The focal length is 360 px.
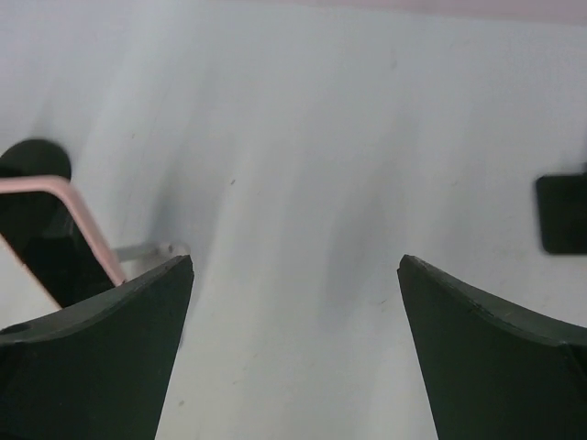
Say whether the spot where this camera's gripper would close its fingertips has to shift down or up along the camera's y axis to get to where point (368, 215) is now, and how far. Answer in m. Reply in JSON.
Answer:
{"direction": "up", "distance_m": 0.023}

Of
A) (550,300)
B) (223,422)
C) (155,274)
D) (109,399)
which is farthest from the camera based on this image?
(223,422)

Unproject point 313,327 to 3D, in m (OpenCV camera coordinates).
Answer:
(0.014, 0.096, 0.327)

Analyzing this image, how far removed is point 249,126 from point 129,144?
0.15 metres

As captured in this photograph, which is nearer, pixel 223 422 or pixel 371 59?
pixel 223 422

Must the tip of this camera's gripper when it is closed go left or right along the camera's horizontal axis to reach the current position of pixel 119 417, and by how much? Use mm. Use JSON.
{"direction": "left", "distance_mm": 44}

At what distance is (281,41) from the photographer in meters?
0.41

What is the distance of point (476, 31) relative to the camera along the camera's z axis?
354 millimetres

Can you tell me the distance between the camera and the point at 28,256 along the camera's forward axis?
0.832ft

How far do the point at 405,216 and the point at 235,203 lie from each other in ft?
0.56

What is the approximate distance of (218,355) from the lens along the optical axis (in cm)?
34.1

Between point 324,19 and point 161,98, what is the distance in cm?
21.1

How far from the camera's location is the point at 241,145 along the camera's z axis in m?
0.39

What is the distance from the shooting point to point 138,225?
39.5 cm

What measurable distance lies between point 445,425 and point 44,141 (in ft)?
1.70

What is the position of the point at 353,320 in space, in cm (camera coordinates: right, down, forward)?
(5.0, 8.7, 32.0)

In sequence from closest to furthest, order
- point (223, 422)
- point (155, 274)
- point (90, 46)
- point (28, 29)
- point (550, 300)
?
point (155, 274) → point (550, 300) → point (223, 422) → point (90, 46) → point (28, 29)

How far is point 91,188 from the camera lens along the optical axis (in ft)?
1.39

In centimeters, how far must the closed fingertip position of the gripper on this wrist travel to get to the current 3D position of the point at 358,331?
19.3

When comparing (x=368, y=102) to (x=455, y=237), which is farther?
(x=368, y=102)

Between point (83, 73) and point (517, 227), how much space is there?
1.765 ft

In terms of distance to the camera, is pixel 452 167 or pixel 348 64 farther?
pixel 348 64

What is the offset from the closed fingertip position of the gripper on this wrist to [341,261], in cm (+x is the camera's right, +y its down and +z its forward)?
(4.2, 2.0, 18.5)

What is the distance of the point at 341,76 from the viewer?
378 mm

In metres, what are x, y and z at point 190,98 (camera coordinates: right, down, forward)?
(-0.126, -0.145, 0.419)

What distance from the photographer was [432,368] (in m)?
0.11

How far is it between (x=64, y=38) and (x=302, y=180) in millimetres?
412
